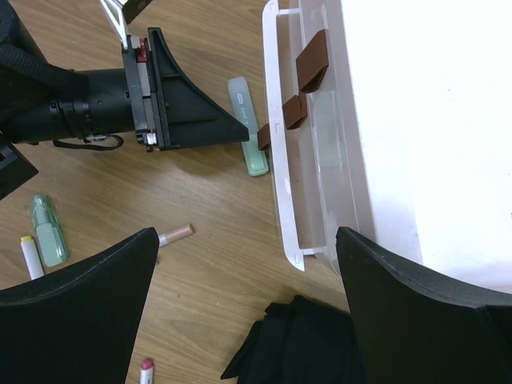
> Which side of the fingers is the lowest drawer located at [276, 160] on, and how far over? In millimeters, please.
Right 24 mm
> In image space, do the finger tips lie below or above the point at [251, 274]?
Above
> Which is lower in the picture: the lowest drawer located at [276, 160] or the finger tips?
The finger tips
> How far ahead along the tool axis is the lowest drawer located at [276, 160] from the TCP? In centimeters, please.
13.5 cm
